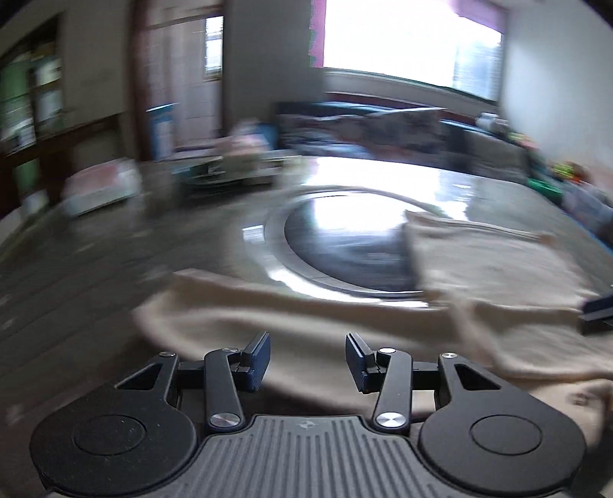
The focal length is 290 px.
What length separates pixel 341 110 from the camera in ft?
6.229

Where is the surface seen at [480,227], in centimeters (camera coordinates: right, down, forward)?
(27.9, -7.0, 40.0)

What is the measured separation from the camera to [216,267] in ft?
0.940

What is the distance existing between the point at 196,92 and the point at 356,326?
4831 millimetres

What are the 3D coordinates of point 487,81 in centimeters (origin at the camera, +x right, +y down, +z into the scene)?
(212.3, -224.6, 231.5)

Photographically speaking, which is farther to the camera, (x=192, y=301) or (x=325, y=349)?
(x=192, y=301)

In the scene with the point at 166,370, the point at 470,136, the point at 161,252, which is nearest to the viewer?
the point at 166,370

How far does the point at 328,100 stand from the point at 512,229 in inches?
80.97

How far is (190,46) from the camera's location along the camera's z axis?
123.58 inches

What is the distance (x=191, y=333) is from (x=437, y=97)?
3.252 metres

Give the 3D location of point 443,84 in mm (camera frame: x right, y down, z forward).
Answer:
(1502, -2075, 2424)

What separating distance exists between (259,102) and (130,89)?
4.006 feet

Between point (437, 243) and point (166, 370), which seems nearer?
point (166, 370)

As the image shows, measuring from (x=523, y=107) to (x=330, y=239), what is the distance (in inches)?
131.44

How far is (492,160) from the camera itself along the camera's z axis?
6.265 ft

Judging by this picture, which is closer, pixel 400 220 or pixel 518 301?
pixel 518 301

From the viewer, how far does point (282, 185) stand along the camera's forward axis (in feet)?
1.591

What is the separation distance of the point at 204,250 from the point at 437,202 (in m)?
0.398

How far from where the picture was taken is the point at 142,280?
0.858 ft

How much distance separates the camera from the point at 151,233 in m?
0.339

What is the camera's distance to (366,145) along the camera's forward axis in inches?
76.11

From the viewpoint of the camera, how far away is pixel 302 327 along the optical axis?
225mm

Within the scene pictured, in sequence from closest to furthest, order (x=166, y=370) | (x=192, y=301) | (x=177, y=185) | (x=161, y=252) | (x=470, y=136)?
(x=166, y=370)
(x=192, y=301)
(x=161, y=252)
(x=177, y=185)
(x=470, y=136)
